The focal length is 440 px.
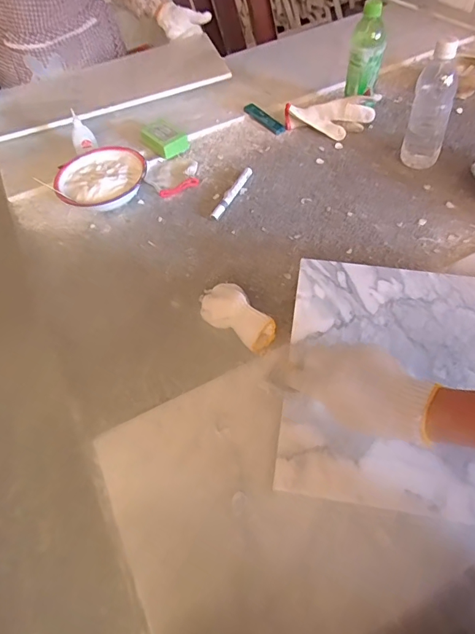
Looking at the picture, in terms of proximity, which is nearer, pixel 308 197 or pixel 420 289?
pixel 420 289

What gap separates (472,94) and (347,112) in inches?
11.65

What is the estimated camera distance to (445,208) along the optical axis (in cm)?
72.0

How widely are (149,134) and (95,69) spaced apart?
358mm

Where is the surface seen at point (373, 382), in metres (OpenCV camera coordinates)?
(0.129, 0.062, 0.412)

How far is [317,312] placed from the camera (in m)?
0.548

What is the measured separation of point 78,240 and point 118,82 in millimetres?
543

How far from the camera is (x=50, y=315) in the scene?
649 millimetres

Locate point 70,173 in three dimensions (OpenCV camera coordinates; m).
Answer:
(-0.307, -0.264, 0.803)

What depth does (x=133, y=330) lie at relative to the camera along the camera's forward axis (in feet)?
2.040

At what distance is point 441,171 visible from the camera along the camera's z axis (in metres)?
0.773

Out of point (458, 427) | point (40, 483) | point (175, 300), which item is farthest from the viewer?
point (40, 483)

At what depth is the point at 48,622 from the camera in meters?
1.047

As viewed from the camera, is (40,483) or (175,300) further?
(40,483)

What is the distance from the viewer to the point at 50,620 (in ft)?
3.441

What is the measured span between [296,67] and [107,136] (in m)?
0.484

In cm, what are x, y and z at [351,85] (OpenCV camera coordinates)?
(21.8, -44.2, 83.3)

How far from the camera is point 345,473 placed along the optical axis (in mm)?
455

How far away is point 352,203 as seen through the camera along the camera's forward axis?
0.746 metres

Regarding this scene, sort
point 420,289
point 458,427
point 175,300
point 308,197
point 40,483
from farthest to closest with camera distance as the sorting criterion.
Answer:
point 40,483 → point 308,197 → point 175,300 → point 420,289 → point 458,427

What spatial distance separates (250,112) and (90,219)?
0.426 meters

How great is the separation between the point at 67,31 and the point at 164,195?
0.603 m
